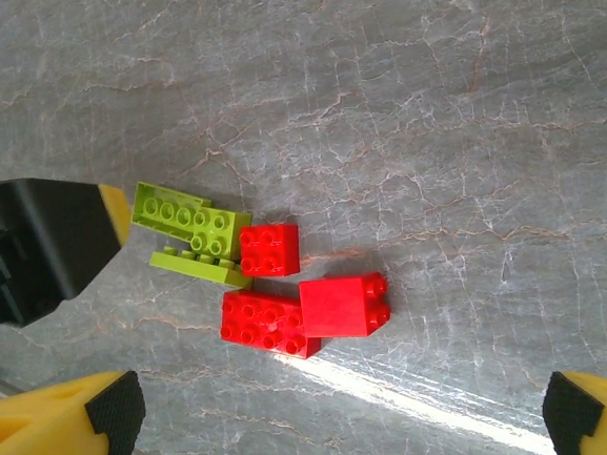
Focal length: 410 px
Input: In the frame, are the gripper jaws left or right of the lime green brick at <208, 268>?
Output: right
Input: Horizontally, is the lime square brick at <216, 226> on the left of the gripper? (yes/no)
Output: yes
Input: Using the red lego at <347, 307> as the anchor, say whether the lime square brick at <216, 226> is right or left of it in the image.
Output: left
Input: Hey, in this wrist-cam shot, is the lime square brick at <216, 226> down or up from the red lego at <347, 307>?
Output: up
